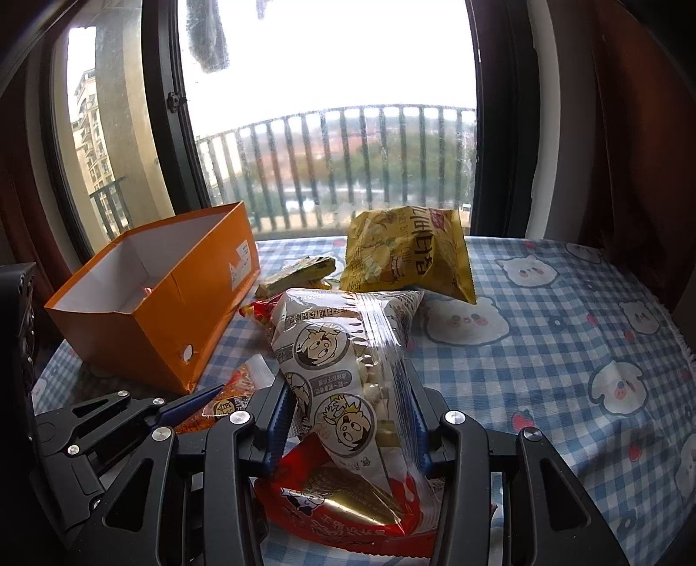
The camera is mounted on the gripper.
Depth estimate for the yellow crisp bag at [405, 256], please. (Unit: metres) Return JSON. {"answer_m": 0.281}
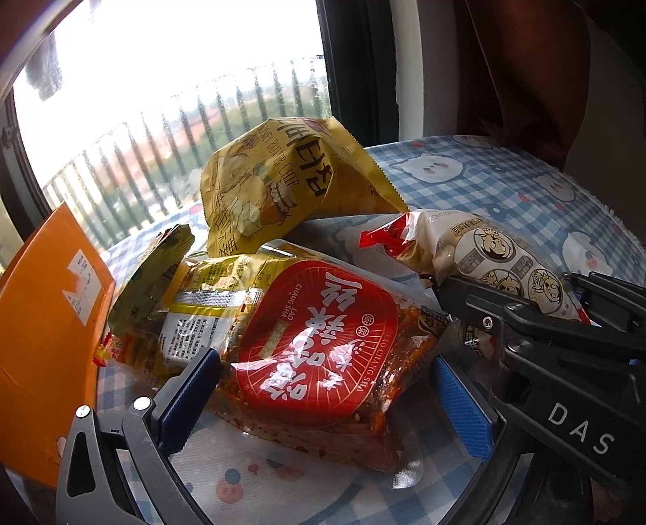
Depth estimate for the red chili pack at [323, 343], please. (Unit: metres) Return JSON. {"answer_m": 0.104}
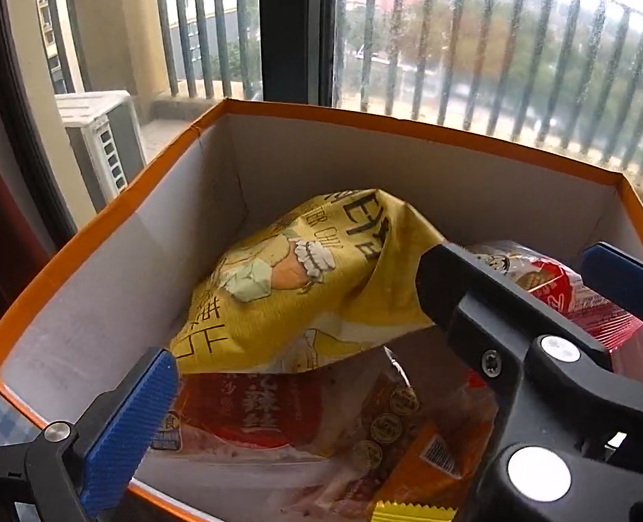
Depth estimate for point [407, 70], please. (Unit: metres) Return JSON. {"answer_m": 0.499}
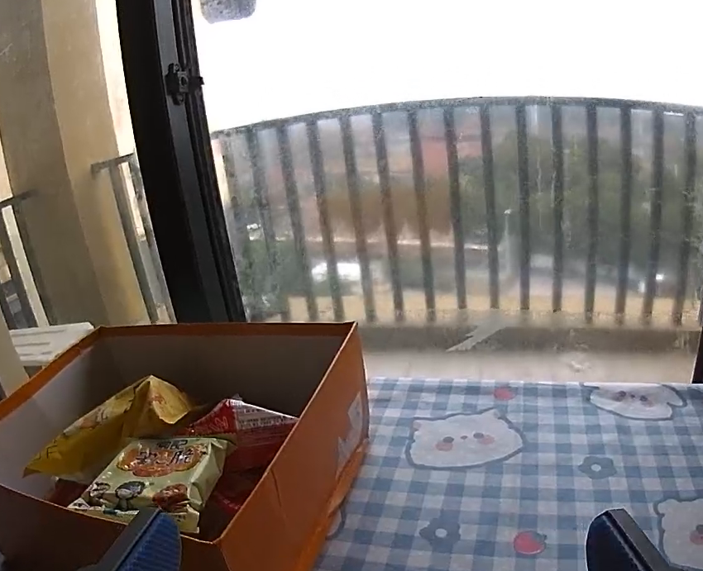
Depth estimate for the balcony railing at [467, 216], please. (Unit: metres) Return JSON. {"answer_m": 0.660}
